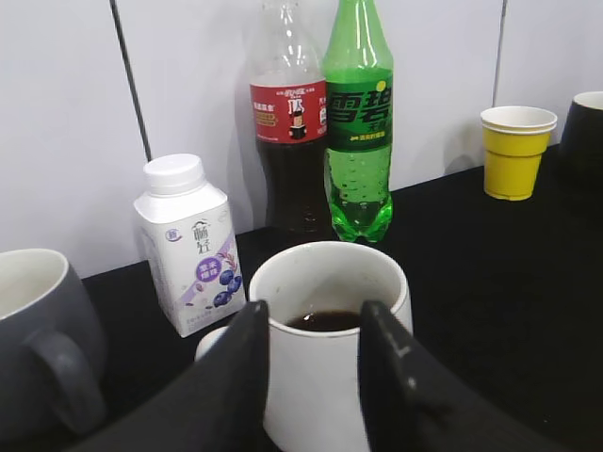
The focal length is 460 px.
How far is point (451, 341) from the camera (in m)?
0.304
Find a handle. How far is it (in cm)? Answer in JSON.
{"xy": [73, 395], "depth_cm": 23.0}
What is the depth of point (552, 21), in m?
0.540
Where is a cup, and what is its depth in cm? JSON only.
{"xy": [53, 352], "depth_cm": 23.2}
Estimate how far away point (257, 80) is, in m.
0.358
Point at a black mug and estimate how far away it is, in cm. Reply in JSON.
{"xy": [580, 148], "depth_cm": 49.5}
